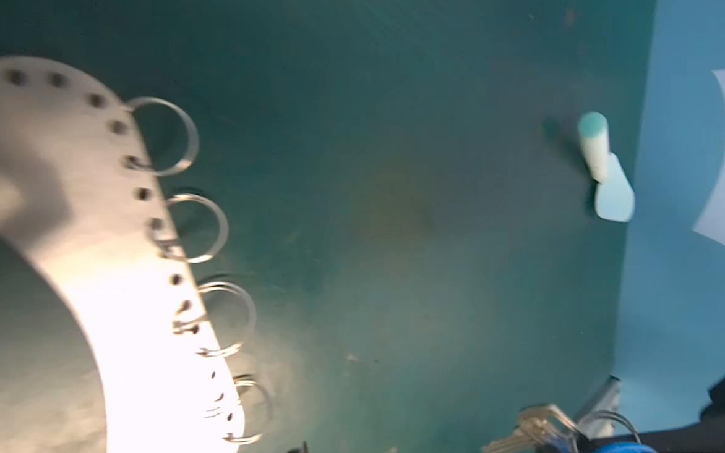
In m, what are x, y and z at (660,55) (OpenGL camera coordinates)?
(0.439, 0.234, -0.553)

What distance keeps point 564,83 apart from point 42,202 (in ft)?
1.214

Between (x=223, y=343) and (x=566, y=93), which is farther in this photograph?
(x=566, y=93)

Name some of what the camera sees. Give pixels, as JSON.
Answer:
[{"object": "keys", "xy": [521, 439]}]

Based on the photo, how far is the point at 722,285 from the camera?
521 mm

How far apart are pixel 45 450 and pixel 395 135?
6.92 inches

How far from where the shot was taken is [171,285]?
0.158 m

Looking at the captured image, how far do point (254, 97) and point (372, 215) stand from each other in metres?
0.080

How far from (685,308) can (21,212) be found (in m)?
0.724

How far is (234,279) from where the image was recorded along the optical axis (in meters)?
0.173

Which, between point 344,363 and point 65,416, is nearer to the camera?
point 65,416

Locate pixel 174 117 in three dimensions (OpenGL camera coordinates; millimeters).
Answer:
(-62, 34, -151)

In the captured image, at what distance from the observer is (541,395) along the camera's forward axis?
41.0 centimetres

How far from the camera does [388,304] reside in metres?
0.234

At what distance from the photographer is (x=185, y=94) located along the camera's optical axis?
153 mm

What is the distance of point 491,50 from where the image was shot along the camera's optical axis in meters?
0.272

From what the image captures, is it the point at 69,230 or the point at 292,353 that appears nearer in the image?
the point at 69,230

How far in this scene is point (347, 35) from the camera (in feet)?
0.633
